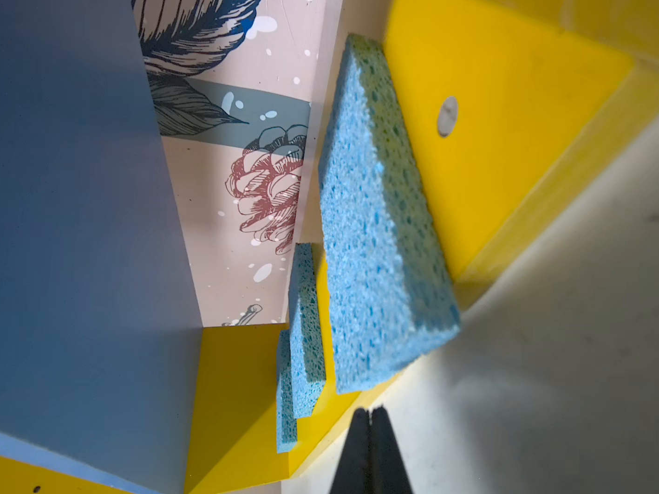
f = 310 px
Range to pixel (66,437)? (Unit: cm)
Approx. 15 cm
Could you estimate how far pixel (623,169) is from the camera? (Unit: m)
Approx. 0.05 m
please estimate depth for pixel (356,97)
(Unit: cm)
Approx. 11 cm
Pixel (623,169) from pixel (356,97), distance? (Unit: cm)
Approx. 8 cm
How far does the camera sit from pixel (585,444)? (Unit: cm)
Approx. 6 cm
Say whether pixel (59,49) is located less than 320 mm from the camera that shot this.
Yes
